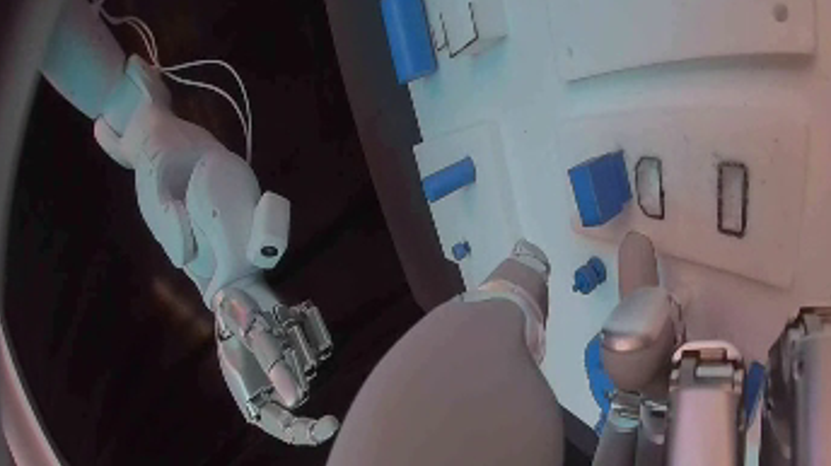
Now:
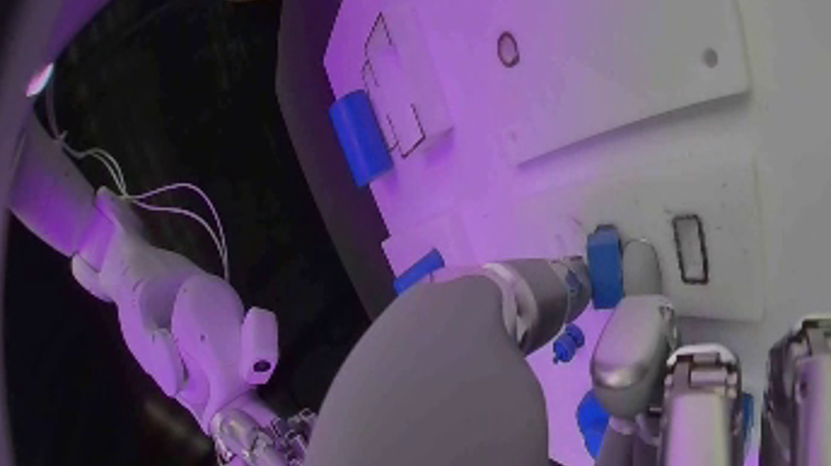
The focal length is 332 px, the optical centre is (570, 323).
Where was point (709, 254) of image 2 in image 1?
[749, 207]
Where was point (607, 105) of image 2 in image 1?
[671, 36]
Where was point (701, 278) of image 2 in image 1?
[738, 231]
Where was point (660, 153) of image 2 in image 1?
[717, 96]
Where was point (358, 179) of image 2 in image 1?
[399, 76]
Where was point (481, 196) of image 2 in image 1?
[525, 109]
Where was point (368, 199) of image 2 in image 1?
[405, 100]
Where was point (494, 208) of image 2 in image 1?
[536, 123]
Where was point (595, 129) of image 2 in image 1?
[655, 57]
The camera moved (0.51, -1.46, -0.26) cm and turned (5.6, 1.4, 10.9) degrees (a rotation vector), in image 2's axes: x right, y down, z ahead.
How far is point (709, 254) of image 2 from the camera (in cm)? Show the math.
Same point in image 1: (749, 207)
Lens distortion: too large to triangulate
Estimated depth ≈ 11.7 cm
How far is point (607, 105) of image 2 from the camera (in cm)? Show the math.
Same point in image 1: (671, 36)
Lens distortion: too large to triangulate
Estimated depth ≈ 11.0 cm
